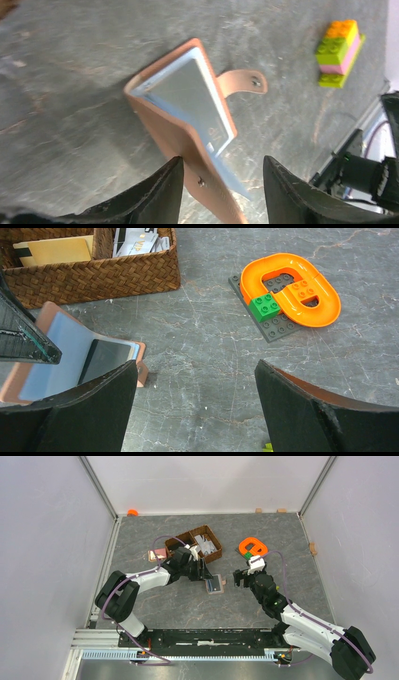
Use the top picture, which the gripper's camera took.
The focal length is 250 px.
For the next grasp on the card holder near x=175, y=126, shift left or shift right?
Left.
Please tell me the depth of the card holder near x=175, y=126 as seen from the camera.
About 125 millimetres.
